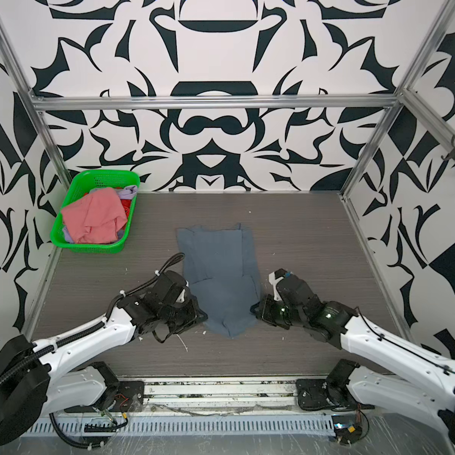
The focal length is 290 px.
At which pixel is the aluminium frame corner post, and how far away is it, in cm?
(452, 8), 74.3 cm
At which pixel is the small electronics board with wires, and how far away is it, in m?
(346, 429), 0.719 m
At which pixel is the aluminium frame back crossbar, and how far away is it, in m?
(313, 98), 0.979 m
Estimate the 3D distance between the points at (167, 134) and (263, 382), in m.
0.869
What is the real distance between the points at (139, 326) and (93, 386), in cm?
17.6
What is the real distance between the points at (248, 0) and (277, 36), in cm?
12.5
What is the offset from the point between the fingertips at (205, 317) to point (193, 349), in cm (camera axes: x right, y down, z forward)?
-3.5, 10.5, 2.9
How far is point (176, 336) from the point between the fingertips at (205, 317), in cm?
12.3
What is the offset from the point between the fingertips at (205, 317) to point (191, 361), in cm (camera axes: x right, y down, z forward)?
-3.9, 12.8, 0.4
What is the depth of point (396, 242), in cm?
97.0
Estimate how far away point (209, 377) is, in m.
0.787
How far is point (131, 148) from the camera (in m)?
1.115
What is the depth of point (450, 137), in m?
0.689
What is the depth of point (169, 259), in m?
0.664
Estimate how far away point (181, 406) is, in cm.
74.3
